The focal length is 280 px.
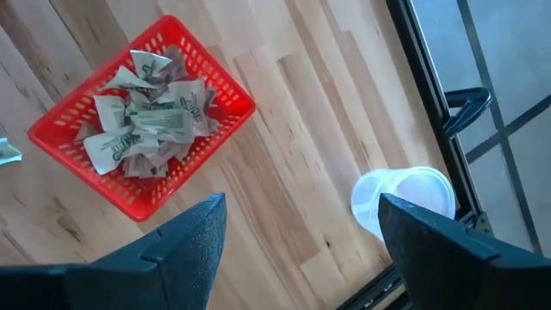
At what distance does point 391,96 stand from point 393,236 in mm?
344

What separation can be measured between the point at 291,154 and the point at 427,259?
27.9cm

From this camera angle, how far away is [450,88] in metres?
1.620

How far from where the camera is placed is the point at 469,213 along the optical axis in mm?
446

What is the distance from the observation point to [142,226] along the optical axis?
0.300 m

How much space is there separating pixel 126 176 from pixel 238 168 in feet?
0.388

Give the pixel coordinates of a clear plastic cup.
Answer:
[420, 189]

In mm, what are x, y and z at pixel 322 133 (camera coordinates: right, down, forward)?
(54, -30, 366)

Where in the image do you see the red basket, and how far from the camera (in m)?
[225,109], 0.312 m

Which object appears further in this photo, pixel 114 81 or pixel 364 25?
pixel 364 25

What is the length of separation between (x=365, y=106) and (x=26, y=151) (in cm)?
38.2

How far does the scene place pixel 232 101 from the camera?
0.295 m

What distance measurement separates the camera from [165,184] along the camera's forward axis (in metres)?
0.278

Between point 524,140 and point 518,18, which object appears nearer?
point 518,18

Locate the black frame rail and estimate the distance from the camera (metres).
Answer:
(431,95), 0.400 metres

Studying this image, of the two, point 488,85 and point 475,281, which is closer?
point 475,281

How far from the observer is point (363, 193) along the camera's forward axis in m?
0.358

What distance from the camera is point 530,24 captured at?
1.800 meters

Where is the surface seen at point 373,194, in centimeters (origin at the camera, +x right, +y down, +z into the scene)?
(10.8, 4.5, 32.9)

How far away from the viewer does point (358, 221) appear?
0.387m
